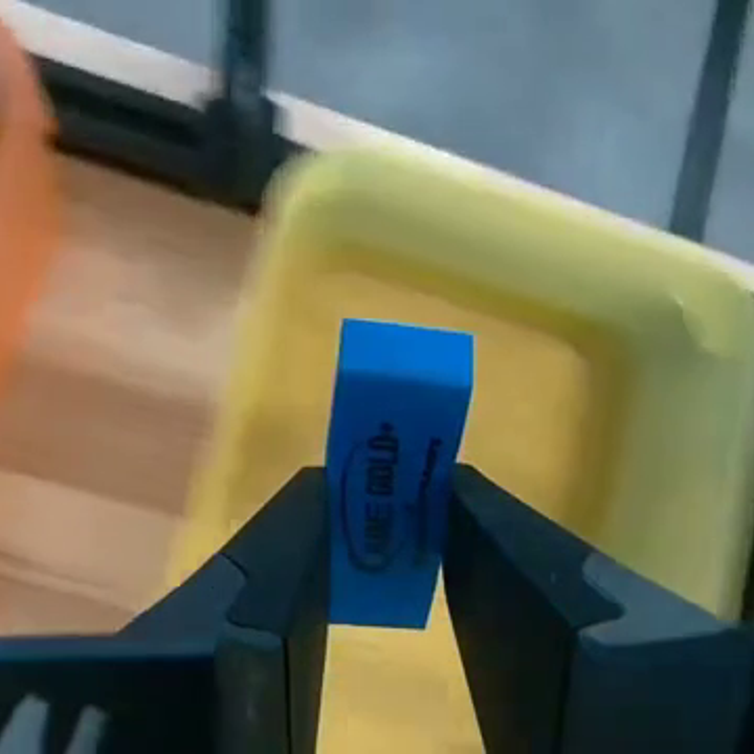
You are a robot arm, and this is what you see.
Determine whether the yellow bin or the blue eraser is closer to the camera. The blue eraser.
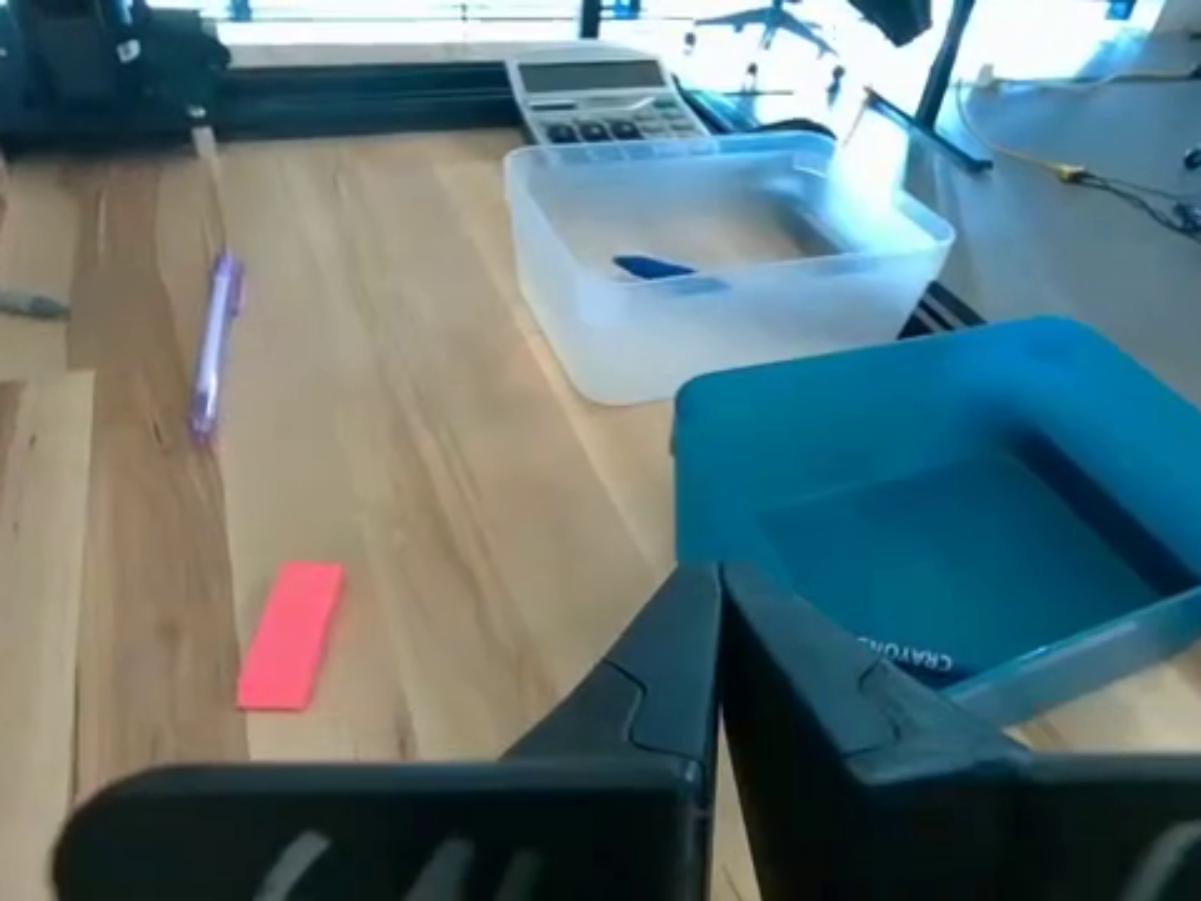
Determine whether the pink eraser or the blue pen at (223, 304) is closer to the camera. The pink eraser.
